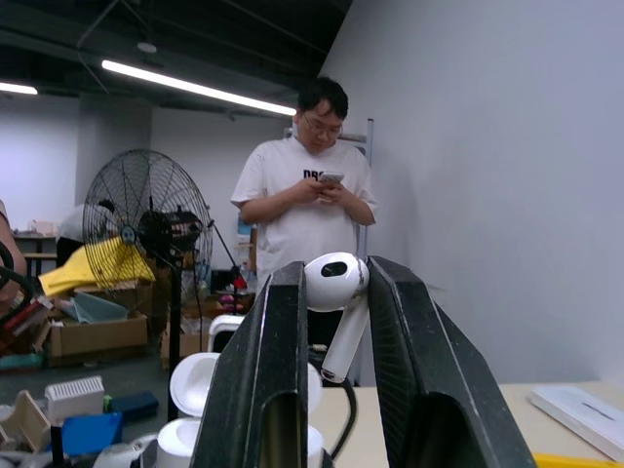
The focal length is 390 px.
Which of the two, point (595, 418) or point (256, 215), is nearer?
point (595, 418)

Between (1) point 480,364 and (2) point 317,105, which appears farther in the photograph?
(2) point 317,105

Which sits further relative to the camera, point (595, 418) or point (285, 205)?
point (285, 205)

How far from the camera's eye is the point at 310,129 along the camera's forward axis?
123.8 centimetres

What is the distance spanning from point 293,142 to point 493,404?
1292 millimetres

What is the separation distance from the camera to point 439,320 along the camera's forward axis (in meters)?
0.07

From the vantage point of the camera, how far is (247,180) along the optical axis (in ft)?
4.13

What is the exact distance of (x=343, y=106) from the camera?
1.23 metres

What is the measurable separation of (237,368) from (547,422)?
0.78 meters

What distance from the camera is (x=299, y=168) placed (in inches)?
49.90

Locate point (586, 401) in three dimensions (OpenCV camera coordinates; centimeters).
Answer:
(49.7, 29.9, 68.5)

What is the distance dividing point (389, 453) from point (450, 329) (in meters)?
0.03

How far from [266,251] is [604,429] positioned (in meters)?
0.92

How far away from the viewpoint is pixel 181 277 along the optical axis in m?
1.42

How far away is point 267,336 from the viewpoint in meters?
0.07

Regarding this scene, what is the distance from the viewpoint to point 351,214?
1.26m

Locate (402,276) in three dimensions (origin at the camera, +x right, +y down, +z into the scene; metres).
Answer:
(0.020, 0.009, 0.084)

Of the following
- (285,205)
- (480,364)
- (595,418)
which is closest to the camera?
(480,364)

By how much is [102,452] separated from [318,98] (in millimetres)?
1116

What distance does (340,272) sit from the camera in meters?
0.10

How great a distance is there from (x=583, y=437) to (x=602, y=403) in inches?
4.57

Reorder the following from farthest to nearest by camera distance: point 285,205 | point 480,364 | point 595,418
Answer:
point 285,205 → point 595,418 → point 480,364

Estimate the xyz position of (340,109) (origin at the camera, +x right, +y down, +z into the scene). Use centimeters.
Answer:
(10.4, -39.7, 122.9)
